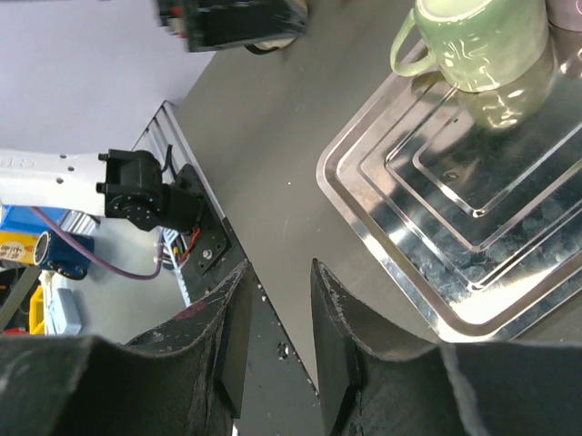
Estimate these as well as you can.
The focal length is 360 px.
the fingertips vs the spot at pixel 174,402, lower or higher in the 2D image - Higher.
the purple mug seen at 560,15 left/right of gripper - Right.
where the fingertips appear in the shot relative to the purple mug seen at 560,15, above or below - Below.
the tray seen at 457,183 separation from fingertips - 23 cm.
